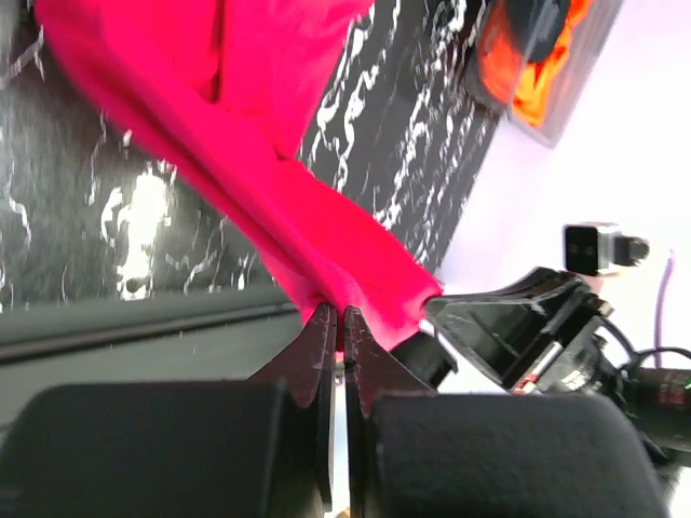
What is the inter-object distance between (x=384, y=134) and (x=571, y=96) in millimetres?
423

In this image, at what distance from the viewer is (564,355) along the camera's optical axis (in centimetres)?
30.0

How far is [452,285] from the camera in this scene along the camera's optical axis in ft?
2.843

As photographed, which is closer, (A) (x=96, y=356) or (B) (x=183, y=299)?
(A) (x=96, y=356)

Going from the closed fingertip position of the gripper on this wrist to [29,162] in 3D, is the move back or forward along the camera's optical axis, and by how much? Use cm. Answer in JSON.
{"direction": "forward", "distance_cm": 8.9}

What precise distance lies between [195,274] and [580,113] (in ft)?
2.281

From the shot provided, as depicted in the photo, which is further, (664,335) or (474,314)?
(664,335)

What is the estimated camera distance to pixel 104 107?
24.1 cm

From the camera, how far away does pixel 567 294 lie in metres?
0.310

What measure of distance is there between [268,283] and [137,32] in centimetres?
26.2

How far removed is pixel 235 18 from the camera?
0.277 meters

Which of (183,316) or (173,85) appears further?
(183,316)

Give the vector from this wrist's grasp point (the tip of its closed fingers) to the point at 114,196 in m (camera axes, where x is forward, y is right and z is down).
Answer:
(0.135, -0.156, -0.064)

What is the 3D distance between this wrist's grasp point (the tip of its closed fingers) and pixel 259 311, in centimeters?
32.1

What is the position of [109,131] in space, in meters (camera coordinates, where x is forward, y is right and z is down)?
(0.264, -0.150, -0.083)

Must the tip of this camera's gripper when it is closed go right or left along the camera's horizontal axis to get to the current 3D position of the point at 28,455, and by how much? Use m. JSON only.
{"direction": "left", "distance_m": 0.022}

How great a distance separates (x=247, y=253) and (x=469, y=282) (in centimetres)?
56.0

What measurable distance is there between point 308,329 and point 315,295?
4.5cm

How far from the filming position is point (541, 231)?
2.503 ft

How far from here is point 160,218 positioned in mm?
317

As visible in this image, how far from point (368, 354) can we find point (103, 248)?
0.863ft

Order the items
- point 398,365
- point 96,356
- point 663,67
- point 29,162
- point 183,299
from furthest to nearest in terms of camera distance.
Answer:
point 663,67, point 183,299, point 96,356, point 29,162, point 398,365

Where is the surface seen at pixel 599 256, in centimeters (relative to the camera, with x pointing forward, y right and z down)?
(32.6, 19.7, -0.5)

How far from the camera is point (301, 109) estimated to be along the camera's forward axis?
1.191 feet

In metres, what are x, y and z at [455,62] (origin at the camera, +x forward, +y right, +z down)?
(0.541, 0.140, -0.260)

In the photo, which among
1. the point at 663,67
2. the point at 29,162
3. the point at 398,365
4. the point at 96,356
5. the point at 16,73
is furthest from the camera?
the point at 663,67

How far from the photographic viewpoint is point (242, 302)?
0.427 m
